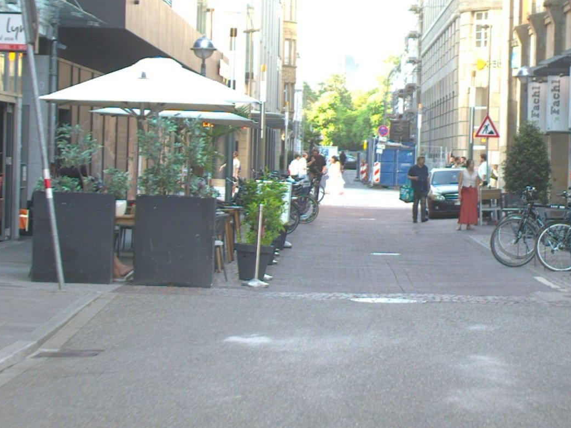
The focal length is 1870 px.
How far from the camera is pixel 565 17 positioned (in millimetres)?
56271

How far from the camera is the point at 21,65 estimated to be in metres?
27.9

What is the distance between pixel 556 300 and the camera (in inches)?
813

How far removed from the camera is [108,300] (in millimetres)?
18786

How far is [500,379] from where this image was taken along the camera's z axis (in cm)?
1332

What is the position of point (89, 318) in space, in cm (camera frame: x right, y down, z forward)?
(-180, 95, 1721)

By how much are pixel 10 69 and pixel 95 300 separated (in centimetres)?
916

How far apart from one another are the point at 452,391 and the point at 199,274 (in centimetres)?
847

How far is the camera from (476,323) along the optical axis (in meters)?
17.4

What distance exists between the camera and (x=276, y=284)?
21.7 metres

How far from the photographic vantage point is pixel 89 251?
2073cm

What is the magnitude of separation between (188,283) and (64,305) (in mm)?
2882

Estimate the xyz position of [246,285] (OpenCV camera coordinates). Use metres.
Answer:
(-0.45, 0.82, 21.71)

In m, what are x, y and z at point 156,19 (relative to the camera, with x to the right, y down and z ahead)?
(-2.33, -3.49, 33.70)

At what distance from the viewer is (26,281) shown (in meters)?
20.7
